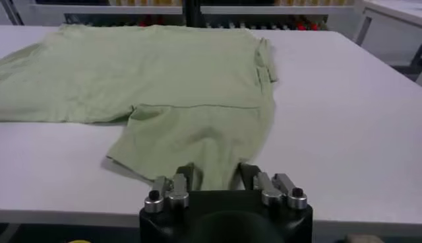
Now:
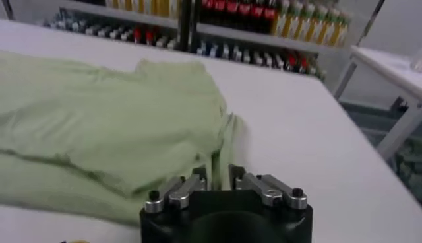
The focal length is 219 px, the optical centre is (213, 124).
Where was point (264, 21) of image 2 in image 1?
out of view
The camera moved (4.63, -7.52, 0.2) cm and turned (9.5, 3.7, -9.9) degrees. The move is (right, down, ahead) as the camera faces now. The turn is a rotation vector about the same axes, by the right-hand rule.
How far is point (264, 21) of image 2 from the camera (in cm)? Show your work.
Same point in image 1: out of view, so can't triangulate
Depth by eye ≈ 126.3 cm
